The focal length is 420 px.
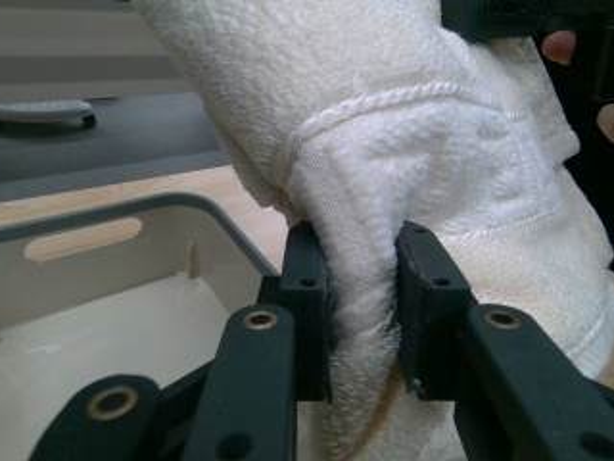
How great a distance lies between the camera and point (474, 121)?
113mm

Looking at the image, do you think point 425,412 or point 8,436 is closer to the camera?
point 425,412

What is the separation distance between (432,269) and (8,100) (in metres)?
1.46

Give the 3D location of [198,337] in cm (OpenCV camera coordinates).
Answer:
(-8.9, 8.8, 34.5)

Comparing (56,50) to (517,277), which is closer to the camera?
(517,277)

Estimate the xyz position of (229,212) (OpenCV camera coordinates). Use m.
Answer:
(-0.091, -0.021, 0.493)

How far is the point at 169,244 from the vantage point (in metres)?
0.37

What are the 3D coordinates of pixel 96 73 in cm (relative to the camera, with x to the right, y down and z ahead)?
(-64.5, -48.1, 128.5)

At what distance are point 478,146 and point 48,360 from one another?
12.94 inches

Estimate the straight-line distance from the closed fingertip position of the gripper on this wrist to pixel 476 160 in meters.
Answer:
0.04

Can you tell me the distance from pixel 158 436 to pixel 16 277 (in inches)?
12.39

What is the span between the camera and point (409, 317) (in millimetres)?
83

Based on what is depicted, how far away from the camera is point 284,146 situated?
0.301ft

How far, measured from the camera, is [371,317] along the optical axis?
8.9cm

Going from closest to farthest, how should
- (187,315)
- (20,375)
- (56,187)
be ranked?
(20,375) < (187,315) < (56,187)

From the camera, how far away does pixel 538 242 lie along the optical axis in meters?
0.12

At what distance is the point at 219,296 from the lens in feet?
1.23

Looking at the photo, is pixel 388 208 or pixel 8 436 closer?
pixel 388 208

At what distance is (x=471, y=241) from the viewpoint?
0.369 ft

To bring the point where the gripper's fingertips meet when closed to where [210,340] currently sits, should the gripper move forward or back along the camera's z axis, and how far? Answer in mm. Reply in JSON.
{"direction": "forward", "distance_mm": 230}

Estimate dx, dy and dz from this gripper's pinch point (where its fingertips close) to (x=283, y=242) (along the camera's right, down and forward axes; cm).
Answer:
(-3.8, 0.6, 34.9)

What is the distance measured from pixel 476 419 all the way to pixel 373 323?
0.03 m

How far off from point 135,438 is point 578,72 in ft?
0.77

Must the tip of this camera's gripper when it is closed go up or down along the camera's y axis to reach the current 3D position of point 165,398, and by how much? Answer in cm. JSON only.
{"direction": "down", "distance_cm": 1.8}

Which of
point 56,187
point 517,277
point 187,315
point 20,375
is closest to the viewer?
point 517,277

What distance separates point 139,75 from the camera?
1362mm

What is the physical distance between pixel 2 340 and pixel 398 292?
1.110 ft
